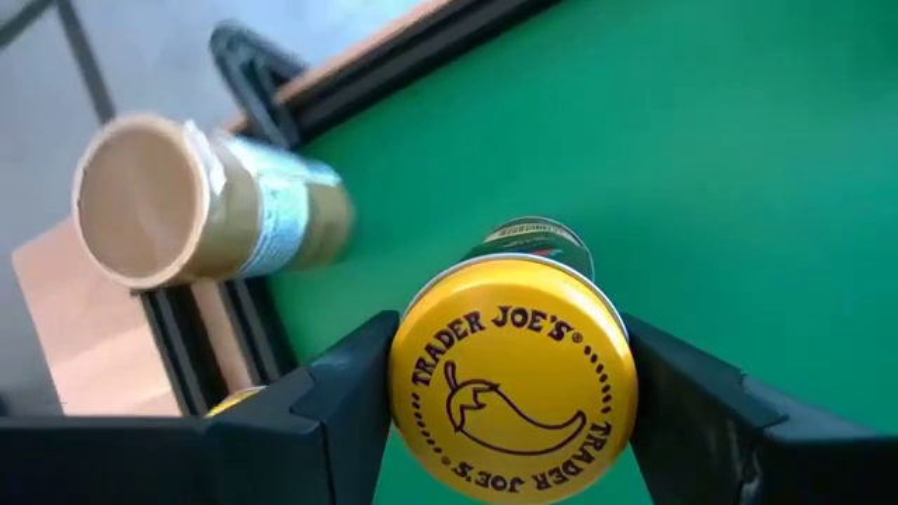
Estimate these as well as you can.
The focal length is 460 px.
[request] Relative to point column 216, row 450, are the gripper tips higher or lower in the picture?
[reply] Higher
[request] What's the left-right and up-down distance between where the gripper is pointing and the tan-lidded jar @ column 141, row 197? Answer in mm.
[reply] Left by 117 mm and up by 22 mm
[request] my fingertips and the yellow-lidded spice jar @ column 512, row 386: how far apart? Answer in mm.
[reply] 29 mm
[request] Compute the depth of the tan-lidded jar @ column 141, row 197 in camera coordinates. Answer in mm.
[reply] 154 mm
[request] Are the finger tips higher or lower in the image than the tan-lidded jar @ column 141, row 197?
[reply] Lower
